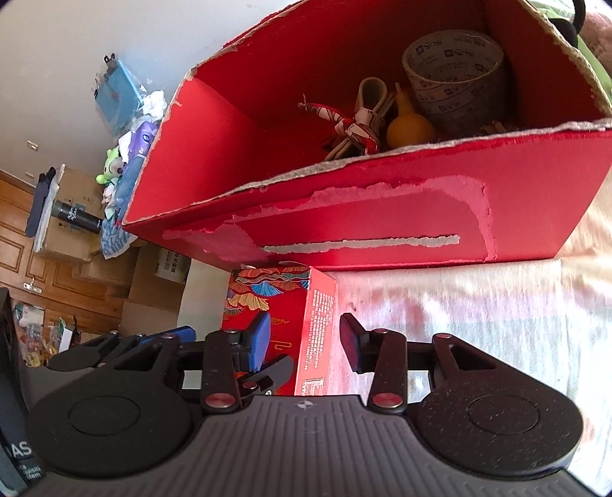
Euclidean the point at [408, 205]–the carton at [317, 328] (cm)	11.6
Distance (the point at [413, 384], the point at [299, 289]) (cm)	9.9
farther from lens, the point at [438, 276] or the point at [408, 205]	point at [438, 276]
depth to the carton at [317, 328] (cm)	19.0
